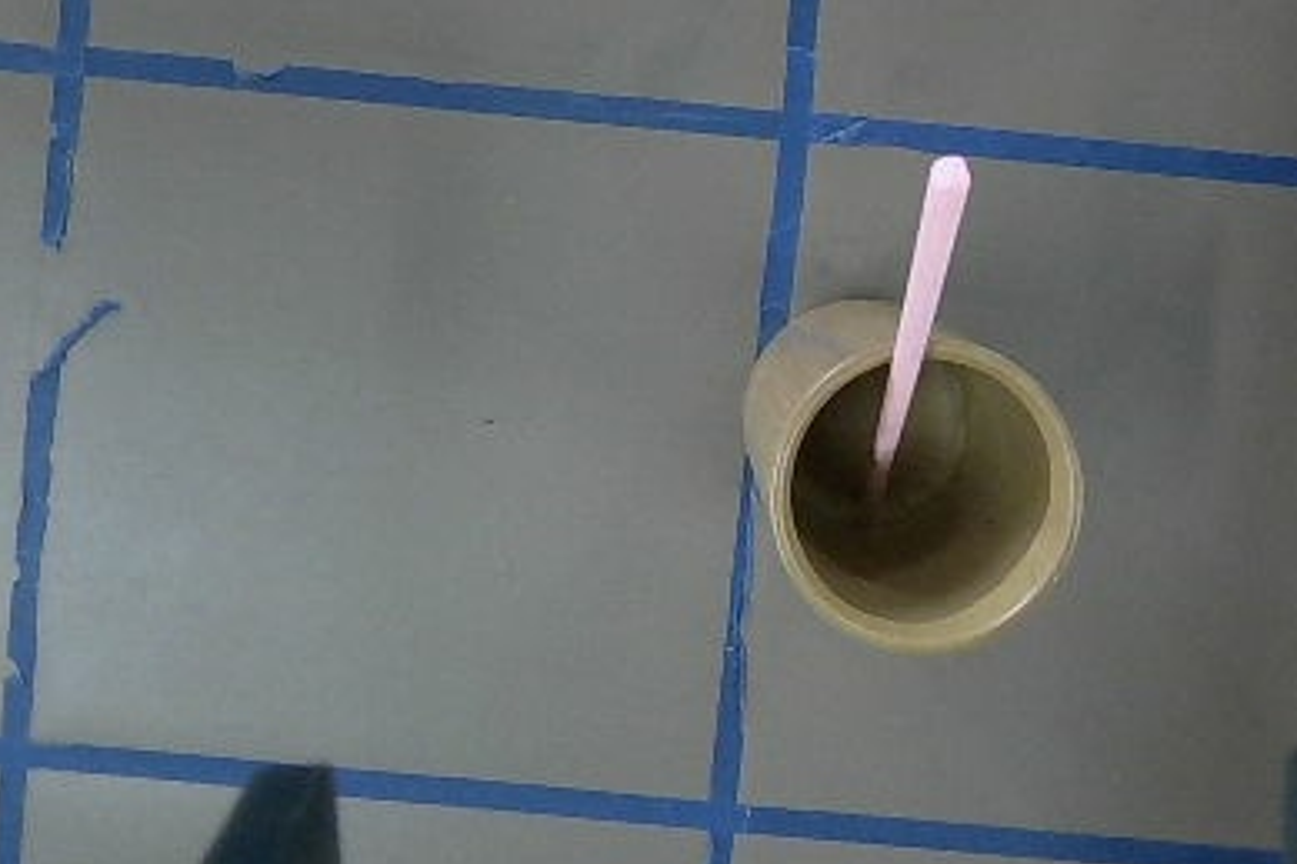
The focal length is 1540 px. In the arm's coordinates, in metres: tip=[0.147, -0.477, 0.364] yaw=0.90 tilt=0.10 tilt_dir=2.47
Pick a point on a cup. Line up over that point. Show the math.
Cup: at (928, 565)
Spot straight below the gripper: (727, 411)
Gap right in the image ~ 0.057 m
Gap up in the image ~ -0.039 m
Image right, in the arm's axes = (cos(yaw), sin(yaw)) = (cos(0.90), sin(0.90)) = (0.622, 0.783)
Image up, in the arm's axes = (-sin(yaw), cos(yaw)) = (-0.783, 0.622)
Move = gap right * image right + gap up * image up = 0.057 * (0.622, 0.783) + (-0.039) * (-0.783, 0.622) = (0.066, 0.020) m
Goal = tip + move = (0.147, -0.477) + (0.066, 0.020) = (0.213, -0.457) m
Distance to move = sqrt(0.066**2 + 0.020**2) = 0.069 m
Lined up already (within 0.02 m)? 0.069 >= 0.02, so no
